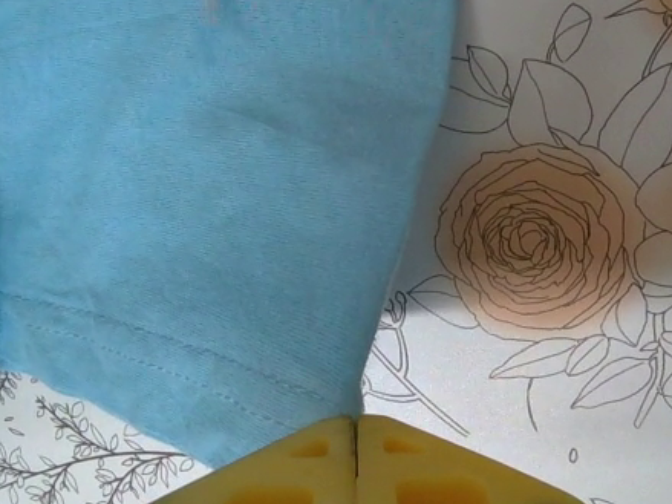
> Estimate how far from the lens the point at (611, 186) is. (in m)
Around 0.111 m.
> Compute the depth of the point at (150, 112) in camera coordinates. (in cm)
Approximately 13.4 cm.
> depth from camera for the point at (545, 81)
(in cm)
Roughly 11.0 cm.
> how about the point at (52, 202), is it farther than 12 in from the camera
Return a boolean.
False
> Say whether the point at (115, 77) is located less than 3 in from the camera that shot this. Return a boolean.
False
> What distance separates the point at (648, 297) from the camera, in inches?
Somewhere near 4.5 in.
